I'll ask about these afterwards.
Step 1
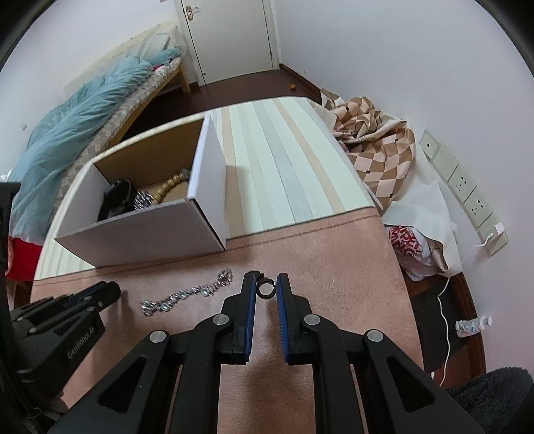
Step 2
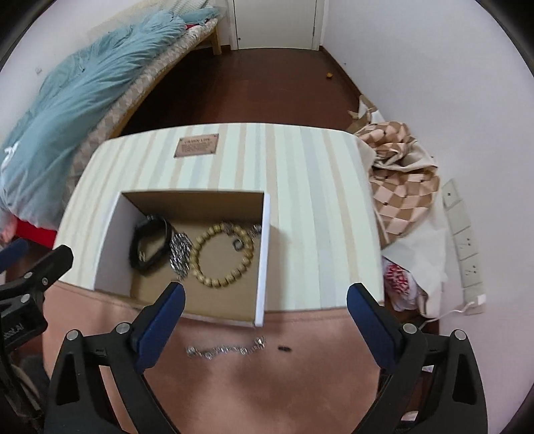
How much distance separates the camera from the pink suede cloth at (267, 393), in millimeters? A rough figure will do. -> 173 mm.
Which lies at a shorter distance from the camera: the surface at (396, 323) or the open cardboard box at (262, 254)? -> The surface at (396, 323).
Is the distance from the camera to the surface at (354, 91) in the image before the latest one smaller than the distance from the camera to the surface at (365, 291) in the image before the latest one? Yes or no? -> No.
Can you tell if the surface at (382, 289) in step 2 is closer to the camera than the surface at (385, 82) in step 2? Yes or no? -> Yes.
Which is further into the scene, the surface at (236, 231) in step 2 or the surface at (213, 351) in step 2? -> The surface at (236, 231) in step 2.
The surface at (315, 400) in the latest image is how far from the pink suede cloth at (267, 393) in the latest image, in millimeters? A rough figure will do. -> 56 mm.
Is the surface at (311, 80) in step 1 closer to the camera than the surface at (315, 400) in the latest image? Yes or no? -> No.
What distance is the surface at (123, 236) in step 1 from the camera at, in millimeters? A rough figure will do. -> 139 mm.
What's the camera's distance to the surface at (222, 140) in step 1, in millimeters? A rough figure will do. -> 276 mm.
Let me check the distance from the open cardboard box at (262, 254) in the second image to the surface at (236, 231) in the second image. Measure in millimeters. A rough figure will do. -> 85 mm.
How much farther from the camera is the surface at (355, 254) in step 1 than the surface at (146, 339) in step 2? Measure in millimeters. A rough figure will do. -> 98 mm.
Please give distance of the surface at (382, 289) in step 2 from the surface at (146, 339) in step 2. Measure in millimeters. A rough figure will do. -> 255 mm.
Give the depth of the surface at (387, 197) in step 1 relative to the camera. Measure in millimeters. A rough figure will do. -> 512 mm.
